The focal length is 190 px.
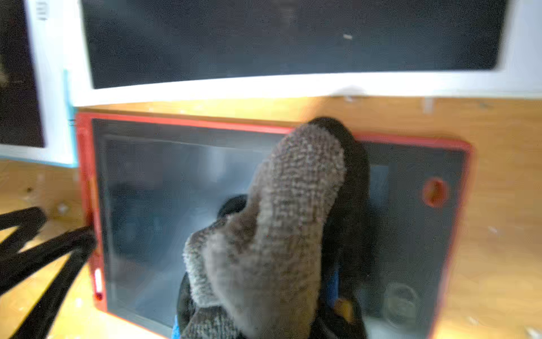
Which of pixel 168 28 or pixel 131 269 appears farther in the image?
pixel 131 269

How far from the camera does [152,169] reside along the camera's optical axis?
118 millimetres

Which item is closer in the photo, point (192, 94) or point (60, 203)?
point (192, 94)

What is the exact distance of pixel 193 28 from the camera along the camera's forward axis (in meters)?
0.097

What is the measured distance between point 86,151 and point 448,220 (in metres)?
0.212

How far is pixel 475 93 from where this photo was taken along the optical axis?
2.86 inches

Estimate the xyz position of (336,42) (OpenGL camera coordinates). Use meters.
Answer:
(0.027, 0.051, -0.081)

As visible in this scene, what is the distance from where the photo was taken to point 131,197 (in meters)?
0.125

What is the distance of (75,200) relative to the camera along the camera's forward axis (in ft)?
0.467

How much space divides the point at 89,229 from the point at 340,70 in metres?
0.191

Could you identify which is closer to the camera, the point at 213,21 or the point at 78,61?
the point at 213,21

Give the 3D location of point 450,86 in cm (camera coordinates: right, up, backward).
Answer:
(7.0, 3.0, -7.4)

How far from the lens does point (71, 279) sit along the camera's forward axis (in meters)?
0.127

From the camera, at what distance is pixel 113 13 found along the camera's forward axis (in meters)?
0.108

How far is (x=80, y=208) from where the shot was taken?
0.467 feet

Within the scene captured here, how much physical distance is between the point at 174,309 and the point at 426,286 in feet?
0.486

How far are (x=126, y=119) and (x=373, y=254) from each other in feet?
0.514

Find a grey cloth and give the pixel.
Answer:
(279, 219)
